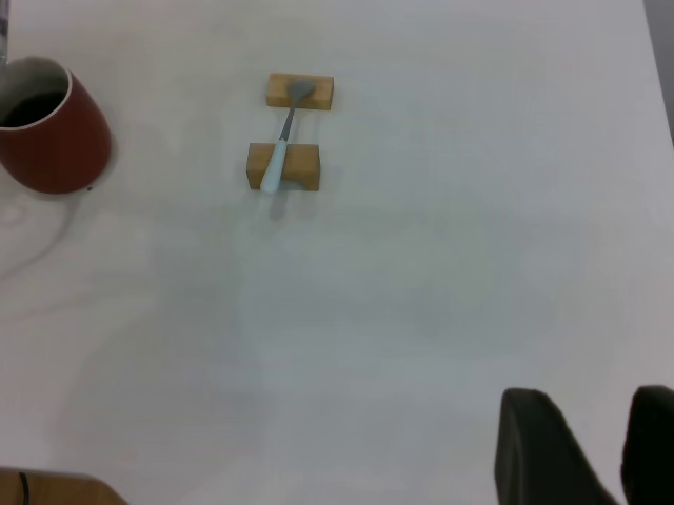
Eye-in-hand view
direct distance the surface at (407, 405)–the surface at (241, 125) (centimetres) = 30.0
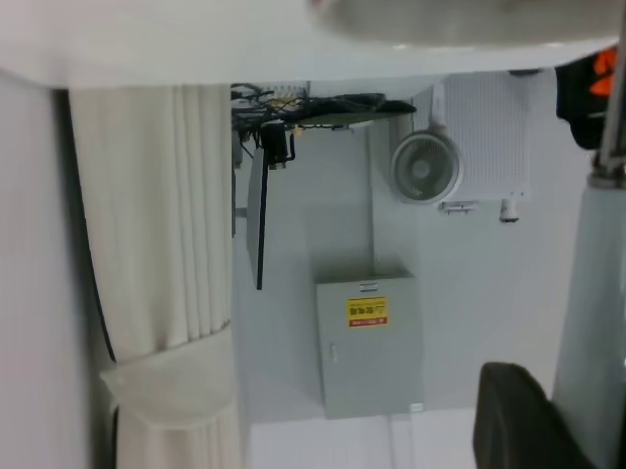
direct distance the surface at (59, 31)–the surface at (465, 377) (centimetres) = 294.6
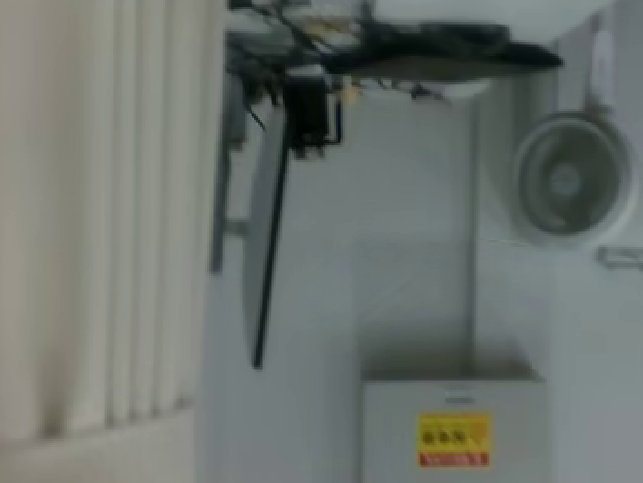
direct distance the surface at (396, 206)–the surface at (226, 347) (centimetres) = 59.8
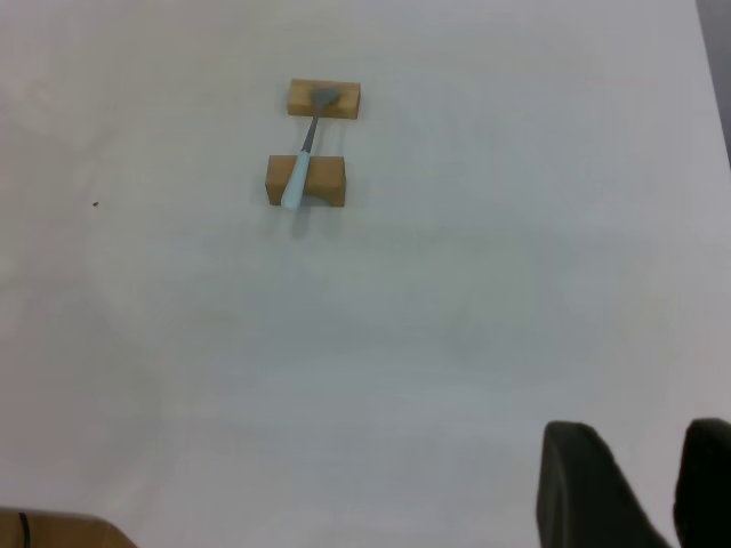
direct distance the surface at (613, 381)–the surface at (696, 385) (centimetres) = 5.6
